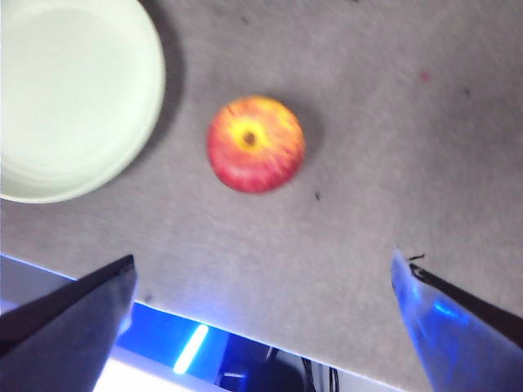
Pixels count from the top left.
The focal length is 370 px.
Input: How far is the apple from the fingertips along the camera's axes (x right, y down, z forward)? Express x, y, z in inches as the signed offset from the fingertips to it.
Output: (-0.3, -2.6, 4.6)
